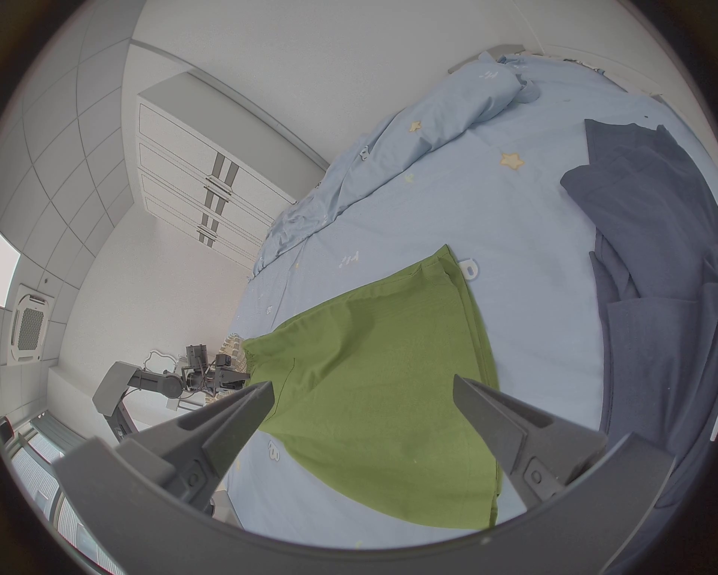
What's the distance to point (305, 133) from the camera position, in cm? Its depth is about 125.6 cm.
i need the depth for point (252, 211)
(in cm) Estimated at 141.5 cm.
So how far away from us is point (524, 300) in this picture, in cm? Estimated at 14.3 cm.
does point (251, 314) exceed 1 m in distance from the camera no
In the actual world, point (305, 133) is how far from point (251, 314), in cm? Around 140.9 cm, point to point.
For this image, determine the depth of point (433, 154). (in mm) I'd say 362 mm.
